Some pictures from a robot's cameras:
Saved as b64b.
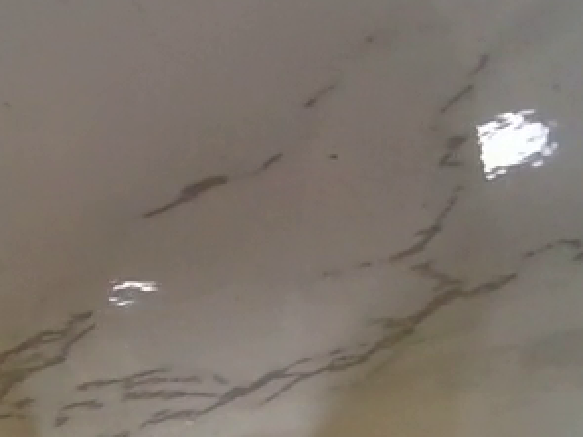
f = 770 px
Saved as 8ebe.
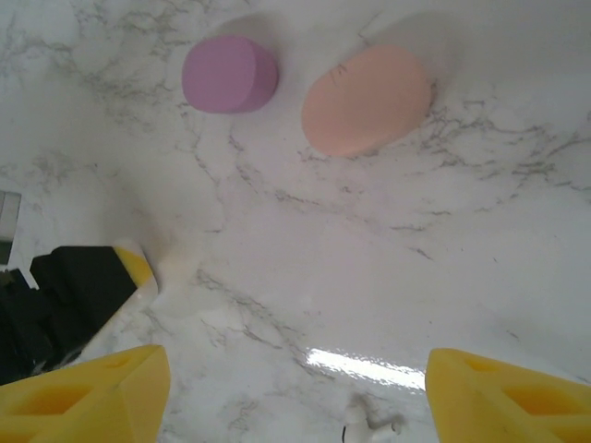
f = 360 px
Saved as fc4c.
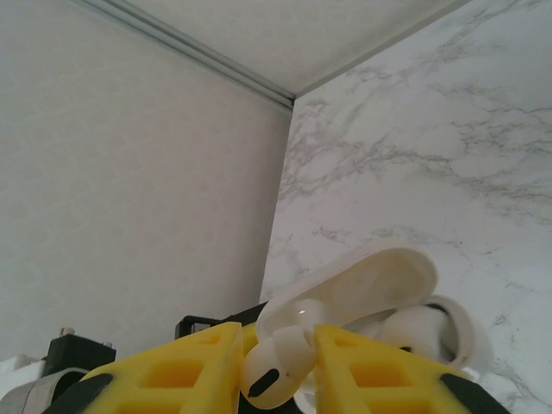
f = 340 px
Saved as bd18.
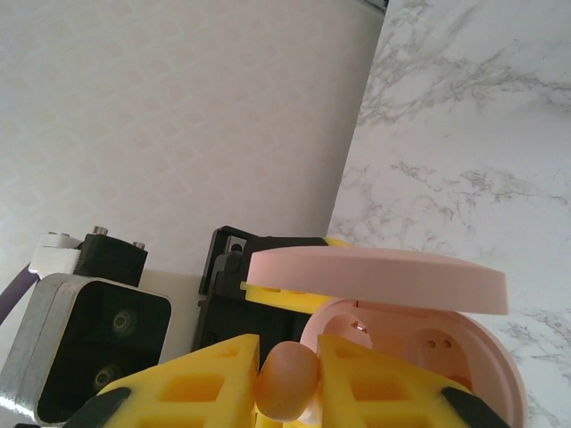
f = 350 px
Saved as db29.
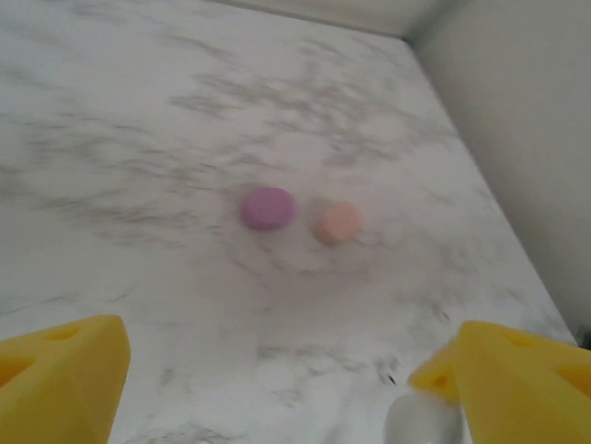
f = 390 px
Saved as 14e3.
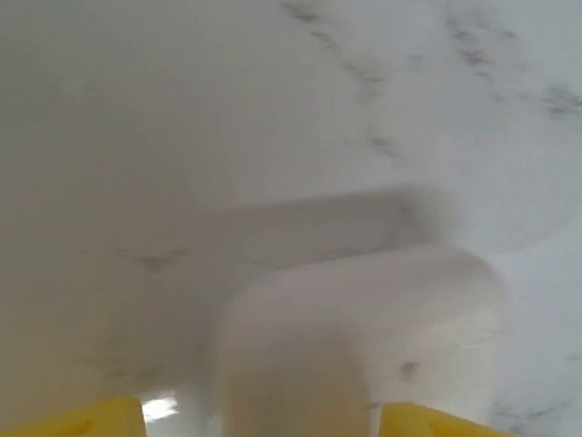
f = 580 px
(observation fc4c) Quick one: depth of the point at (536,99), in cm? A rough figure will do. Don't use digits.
Thirty-seven centimetres
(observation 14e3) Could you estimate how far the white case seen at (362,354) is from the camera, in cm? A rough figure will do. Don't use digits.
Ten centimetres
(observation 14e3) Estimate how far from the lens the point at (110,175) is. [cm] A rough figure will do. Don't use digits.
Nine centimetres
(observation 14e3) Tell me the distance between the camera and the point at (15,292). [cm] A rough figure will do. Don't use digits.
Eight centimetres
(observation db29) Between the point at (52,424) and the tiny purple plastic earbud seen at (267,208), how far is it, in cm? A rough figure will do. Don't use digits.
Thirty-three centimetres
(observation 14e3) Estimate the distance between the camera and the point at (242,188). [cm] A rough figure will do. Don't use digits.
Ten centimetres
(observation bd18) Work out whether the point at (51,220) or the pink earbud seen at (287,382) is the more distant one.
The point at (51,220)
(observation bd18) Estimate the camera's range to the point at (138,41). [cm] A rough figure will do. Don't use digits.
Fifty-eight centimetres
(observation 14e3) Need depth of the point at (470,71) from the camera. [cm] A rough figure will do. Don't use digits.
Twelve centimetres
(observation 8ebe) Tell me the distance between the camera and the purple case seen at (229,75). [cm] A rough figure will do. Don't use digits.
Twenty centimetres
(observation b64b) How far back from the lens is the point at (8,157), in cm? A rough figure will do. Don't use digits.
Seven centimetres
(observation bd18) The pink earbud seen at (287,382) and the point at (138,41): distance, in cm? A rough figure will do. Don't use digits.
Sixty-five centimetres
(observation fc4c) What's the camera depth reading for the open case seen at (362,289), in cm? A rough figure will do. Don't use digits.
Ten centimetres
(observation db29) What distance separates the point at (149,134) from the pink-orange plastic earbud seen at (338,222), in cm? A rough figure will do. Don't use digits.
Twenty-two centimetres
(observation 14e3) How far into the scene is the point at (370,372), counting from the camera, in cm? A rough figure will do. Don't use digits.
Ten centimetres
